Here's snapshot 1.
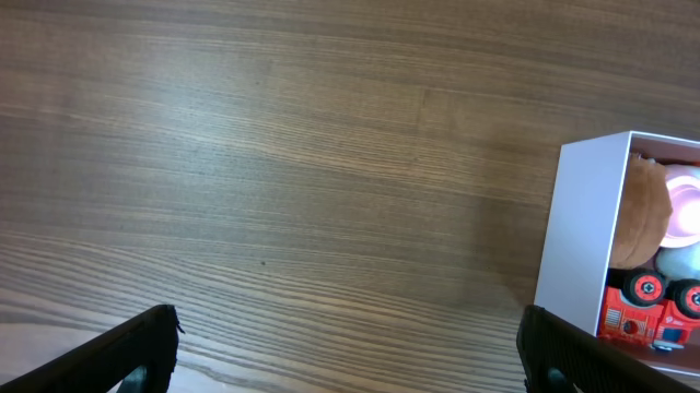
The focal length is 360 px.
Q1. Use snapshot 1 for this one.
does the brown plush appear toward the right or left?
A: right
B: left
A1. A

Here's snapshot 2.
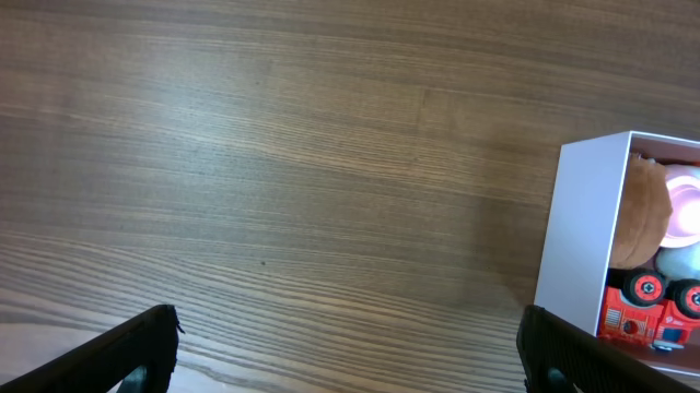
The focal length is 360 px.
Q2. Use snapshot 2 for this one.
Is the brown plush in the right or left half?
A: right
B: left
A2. A

